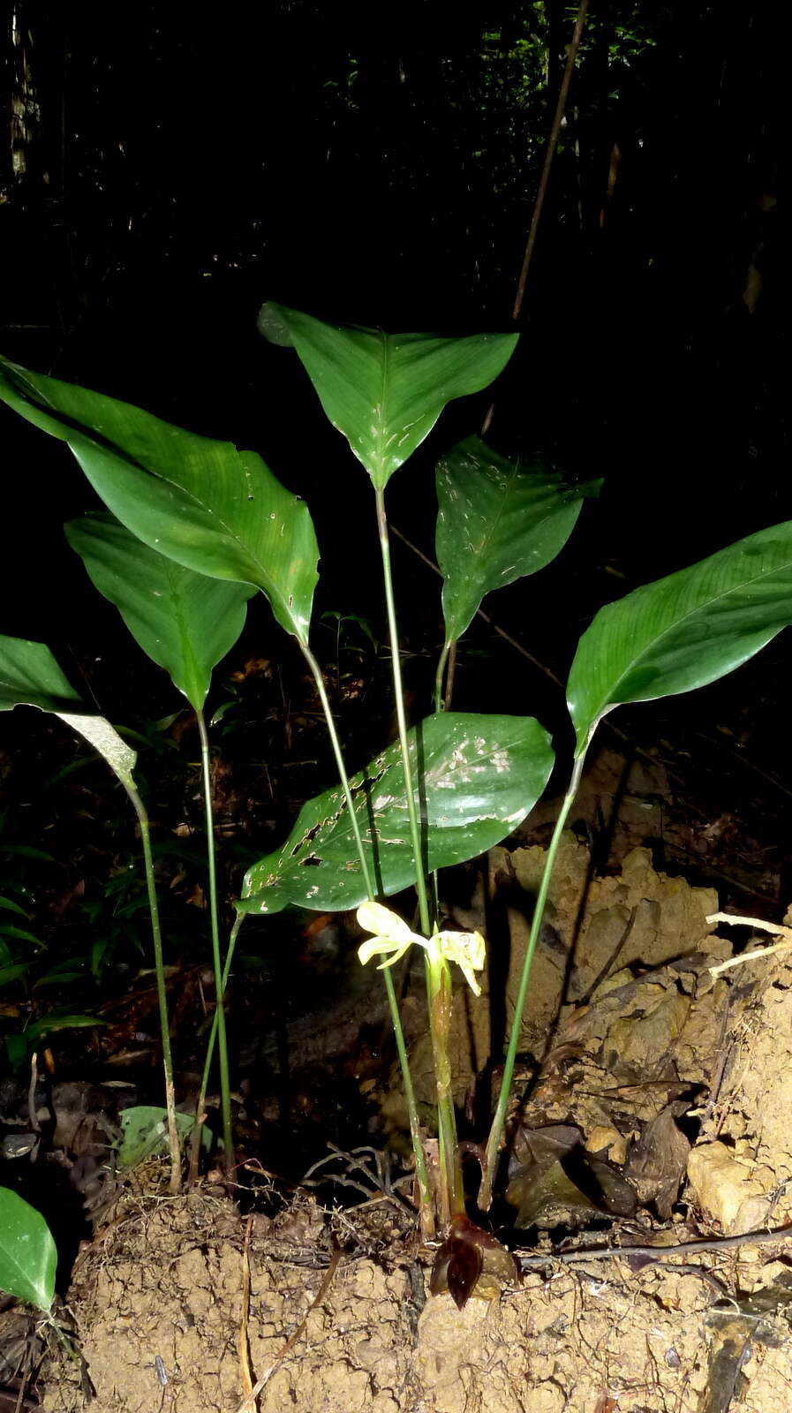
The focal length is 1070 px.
Taking the curved green stalk at pixel 433,975 and the pale yellow rock at pixel 727,1189 at their real sizes, the bigger is the curved green stalk.
Judging from the image, the pale yellow flower at pixel 404,939 is about 5.4 cm long.
In the real scene, the pale yellow rock at pixel 727,1189 and the large green leaf at pixel 447,803 are separated by 21.0 cm, point to point.
